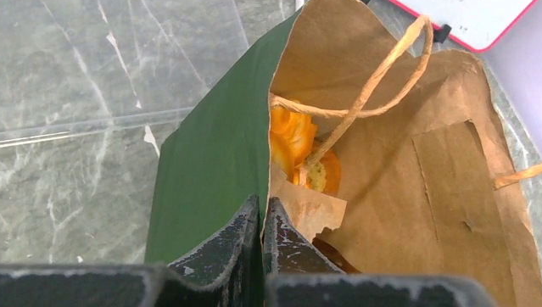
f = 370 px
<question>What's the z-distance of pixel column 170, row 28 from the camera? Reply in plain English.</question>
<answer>Close to 44.3 centimeters.</answer>
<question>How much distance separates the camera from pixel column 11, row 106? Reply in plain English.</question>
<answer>That's 35.3 centimeters.</answer>
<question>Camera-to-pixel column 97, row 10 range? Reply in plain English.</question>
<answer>Around 41.7 centimeters.</answer>
